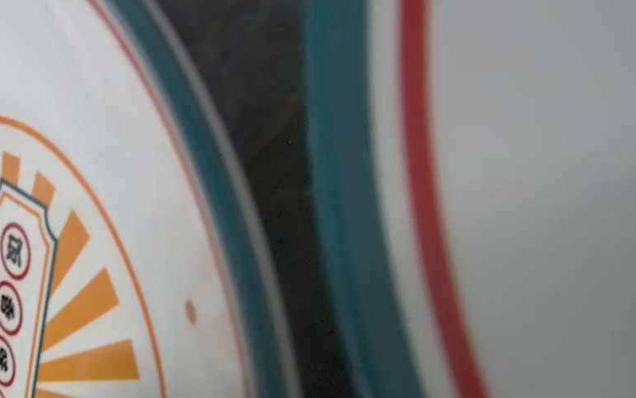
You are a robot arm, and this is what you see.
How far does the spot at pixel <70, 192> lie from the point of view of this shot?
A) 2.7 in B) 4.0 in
B) 4.0 in
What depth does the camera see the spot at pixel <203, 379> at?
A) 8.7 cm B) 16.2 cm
A) 8.7 cm
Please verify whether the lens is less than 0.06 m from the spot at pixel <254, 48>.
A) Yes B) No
B) No
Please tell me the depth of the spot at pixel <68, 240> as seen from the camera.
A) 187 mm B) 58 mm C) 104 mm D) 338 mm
C) 104 mm
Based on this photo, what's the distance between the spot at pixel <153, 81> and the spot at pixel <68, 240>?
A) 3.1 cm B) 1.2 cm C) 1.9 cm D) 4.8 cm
D) 4.8 cm
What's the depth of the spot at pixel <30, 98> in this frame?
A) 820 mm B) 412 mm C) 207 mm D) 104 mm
D) 104 mm
